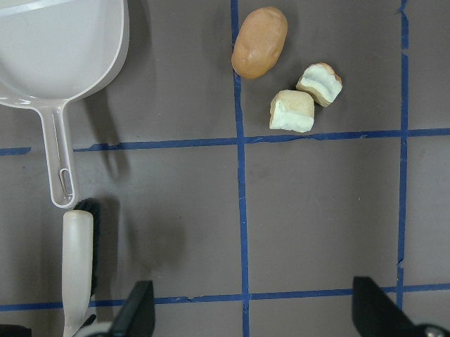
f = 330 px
<question>When laying out callouts, which side of the brush handle @ (79, 221), right or left, is nearer the gripper?</question>
<answer>Right.</answer>
<question>If the dustpan handle @ (57, 136) were moved farther out on its current side of the gripper, which way would it go in the image, left or right?</question>
<answer>Left.</answer>
<question>Where should a text box go to avoid covering the brush handle @ (79, 221), left or right?</question>
<answer>Right.</answer>
